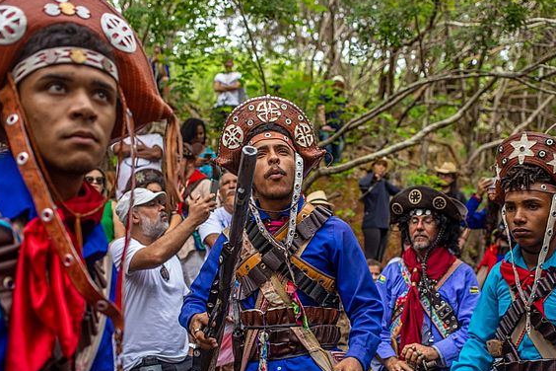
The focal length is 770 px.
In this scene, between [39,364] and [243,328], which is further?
[243,328]

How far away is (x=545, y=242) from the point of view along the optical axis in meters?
4.54

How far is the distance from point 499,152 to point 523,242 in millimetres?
636

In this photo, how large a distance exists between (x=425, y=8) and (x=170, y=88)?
4.30m

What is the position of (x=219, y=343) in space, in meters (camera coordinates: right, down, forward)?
(-0.33, 0.89, 4.34)

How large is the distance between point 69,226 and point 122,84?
0.59m

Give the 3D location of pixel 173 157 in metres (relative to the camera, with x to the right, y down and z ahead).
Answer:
(-0.43, -0.11, 3.17)

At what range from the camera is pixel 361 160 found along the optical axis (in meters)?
10.8

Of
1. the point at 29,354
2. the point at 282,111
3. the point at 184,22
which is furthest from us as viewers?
the point at 184,22

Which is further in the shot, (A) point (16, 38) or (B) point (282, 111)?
(B) point (282, 111)

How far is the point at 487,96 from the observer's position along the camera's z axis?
17.5 metres

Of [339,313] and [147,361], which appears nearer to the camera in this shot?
[339,313]

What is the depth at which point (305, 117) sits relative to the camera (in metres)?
4.99

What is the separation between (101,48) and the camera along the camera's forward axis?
2772mm

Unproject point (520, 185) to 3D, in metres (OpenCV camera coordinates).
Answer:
(1.49, 0.00, 4.71)

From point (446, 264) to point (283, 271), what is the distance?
2.70 meters

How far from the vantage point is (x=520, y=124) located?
56.1 ft

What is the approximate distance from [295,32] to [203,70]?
20.2 feet

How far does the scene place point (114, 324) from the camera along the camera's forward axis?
108 inches

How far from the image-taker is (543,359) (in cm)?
436

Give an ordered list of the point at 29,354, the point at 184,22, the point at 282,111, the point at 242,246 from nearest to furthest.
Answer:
the point at 29,354, the point at 242,246, the point at 282,111, the point at 184,22

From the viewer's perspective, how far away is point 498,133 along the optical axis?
18.0m

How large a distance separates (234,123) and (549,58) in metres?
6.82
